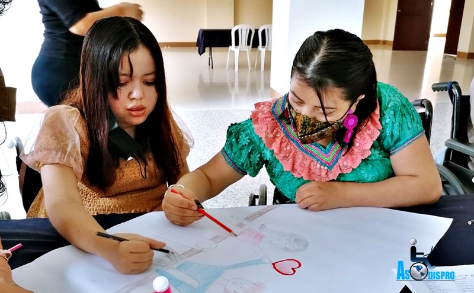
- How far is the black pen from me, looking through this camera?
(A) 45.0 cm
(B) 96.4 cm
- B
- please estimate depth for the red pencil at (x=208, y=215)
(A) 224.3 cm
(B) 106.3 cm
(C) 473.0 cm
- B
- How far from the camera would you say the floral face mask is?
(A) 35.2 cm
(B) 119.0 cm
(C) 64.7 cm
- B
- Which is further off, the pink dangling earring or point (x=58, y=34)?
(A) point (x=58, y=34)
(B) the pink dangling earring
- A
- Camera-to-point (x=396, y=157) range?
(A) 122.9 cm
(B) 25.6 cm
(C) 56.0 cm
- A
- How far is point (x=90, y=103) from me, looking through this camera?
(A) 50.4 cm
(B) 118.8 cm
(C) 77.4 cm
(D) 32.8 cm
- B
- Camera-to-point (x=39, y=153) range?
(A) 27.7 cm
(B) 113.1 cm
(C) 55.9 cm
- B
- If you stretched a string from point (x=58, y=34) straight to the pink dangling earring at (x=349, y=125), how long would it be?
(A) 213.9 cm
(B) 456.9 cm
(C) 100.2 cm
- C
